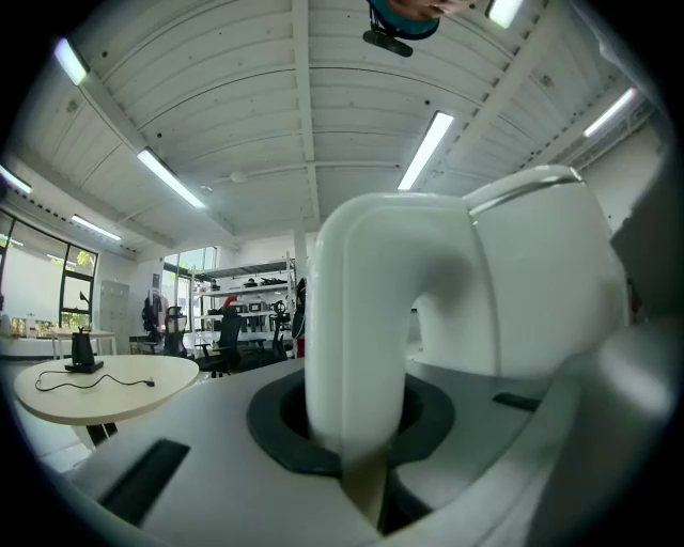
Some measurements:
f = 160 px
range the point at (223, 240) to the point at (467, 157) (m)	4.55
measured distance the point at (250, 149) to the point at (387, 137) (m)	1.55
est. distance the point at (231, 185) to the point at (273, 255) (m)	3.36
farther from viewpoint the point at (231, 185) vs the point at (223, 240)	point at (223, 240)
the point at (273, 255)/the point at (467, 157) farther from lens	point at (273, 255)
